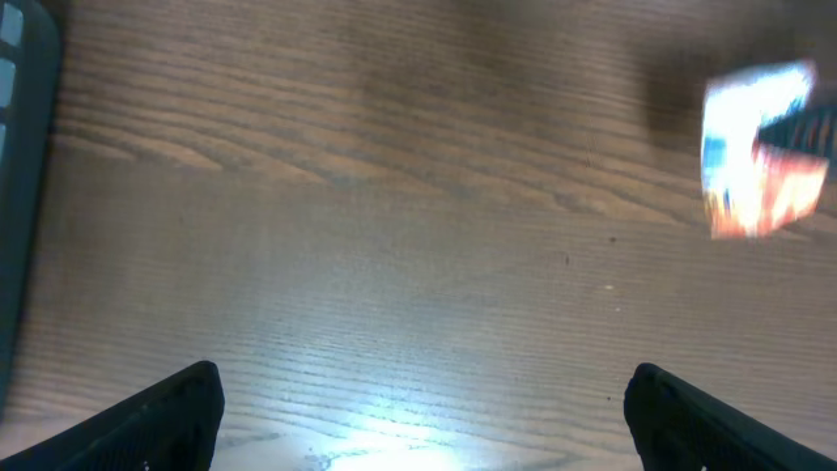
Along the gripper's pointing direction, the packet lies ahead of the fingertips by 15.6 cm.
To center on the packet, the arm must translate right.
